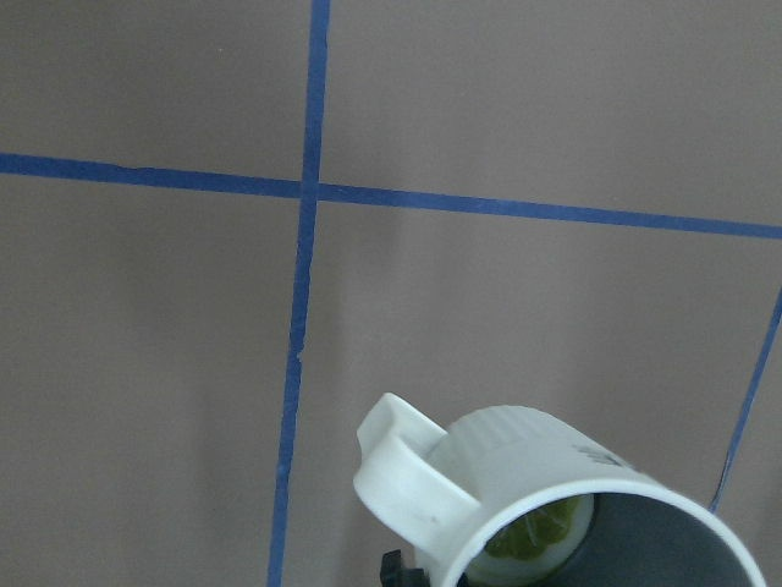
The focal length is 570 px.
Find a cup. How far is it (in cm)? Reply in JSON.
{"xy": [506, 500], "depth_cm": 14.2}
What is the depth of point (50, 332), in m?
0.312
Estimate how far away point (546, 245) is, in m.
0.383
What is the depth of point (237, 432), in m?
0.361
